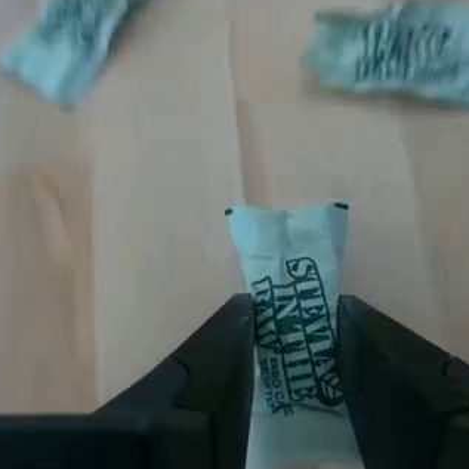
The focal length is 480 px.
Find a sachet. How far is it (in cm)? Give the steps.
Position in the image: (296, 324)
Edges: (286, 211), (306, 462)
Size in pixels = sqrt((306 - 286)^2 + (462 - 211)^2) = 252 px
Actual size ≈ 5.6 cm
Depth = focal length * actual size / size in pixels = 480 * 5.6 / 252 = 10.7 cm
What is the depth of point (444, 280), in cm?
12.2
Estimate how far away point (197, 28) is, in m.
0.147
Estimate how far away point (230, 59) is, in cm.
14.4
